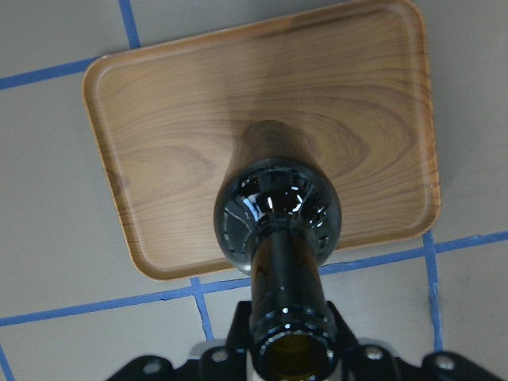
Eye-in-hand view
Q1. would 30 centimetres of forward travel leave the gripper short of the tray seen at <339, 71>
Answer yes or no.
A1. No.

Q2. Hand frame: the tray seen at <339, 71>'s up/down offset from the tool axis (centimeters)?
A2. 14.8 centimetres up.

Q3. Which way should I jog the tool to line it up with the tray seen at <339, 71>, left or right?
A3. Right.

